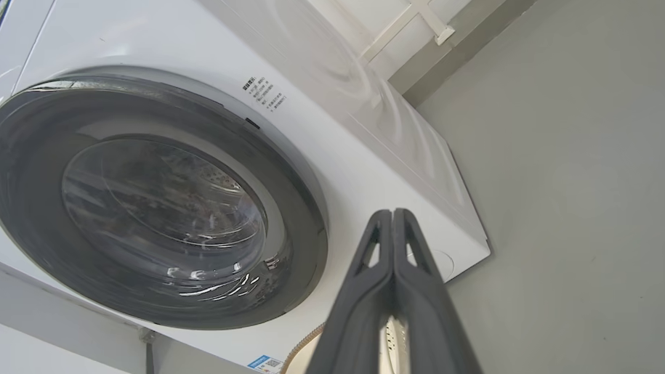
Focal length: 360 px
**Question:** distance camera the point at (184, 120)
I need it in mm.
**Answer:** Looks like 414 millimetres.

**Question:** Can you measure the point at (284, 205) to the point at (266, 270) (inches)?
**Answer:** Estimated: 5.9 inches.

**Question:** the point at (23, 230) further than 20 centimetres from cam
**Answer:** Yes

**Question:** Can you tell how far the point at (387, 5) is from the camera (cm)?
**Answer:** About 109.1 centimetres from the camera.

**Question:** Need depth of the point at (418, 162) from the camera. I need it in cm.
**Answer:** Looks like 58.7 centimetres.

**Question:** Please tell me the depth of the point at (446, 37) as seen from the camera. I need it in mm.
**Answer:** 1091 millimetres, roughly.

